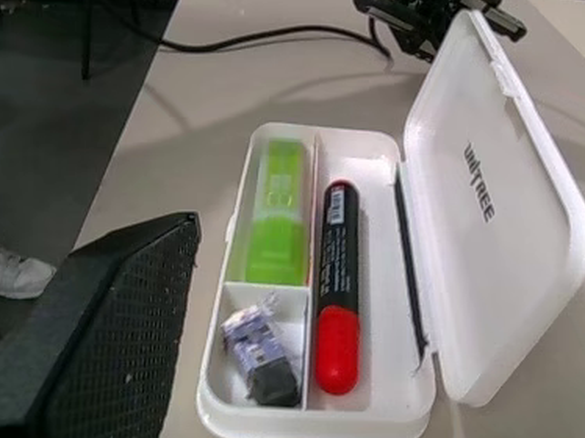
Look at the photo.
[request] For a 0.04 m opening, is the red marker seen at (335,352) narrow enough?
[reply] yes
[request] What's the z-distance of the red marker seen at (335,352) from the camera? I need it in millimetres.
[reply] 239 mm
